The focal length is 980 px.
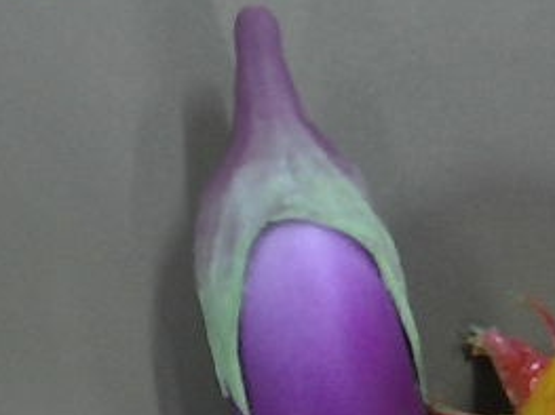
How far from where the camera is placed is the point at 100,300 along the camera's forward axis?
0.667ft

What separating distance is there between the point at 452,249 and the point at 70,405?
3.48 inches

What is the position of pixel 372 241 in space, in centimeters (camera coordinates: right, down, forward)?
(1.7, 0.6, 18.0)

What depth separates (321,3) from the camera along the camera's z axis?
0.209 meters

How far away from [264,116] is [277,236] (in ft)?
0.079

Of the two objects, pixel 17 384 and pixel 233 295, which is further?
pixel 17 384

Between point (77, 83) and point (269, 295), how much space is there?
0.207 ft

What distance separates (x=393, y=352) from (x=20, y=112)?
89 mm

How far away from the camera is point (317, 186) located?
0.177 metres

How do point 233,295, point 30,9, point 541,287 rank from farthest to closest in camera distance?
point 541,287 → point 30,9 → point 233,295

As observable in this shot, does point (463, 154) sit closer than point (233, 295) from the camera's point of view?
No

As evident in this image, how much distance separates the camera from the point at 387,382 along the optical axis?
0.179m

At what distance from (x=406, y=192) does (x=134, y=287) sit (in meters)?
0.061

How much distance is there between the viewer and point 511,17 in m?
0.216

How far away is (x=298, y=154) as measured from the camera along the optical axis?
0.180 metres

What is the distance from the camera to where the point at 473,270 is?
0.217m

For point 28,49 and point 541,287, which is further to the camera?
point 541,287

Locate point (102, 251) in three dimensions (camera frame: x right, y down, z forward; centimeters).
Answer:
(-3.7, 0.9, 20.3)

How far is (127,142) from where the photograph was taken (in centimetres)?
20.3

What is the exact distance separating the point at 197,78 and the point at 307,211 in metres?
0.046

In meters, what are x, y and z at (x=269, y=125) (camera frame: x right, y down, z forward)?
(-0.002, -0.015, 0.183)

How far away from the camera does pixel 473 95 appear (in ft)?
0.706

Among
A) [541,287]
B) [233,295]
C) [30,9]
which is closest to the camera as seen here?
[233,295]
